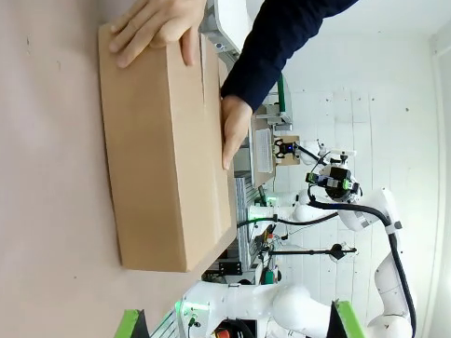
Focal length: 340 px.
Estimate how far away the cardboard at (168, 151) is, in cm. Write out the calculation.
True span: about 28.9 cm
Edge pixels: (156, 49), (182, 270)
Span in pixels = sqrt((182 - 156)^2 + (270 - 49)^2) = 223 px
Distance from the camera = focal length * true span / span in pixels = 340 * 28.9 / 223 = 44.1 cm
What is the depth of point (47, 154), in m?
0.331
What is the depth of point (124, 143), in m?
0.427
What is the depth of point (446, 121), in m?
2.608
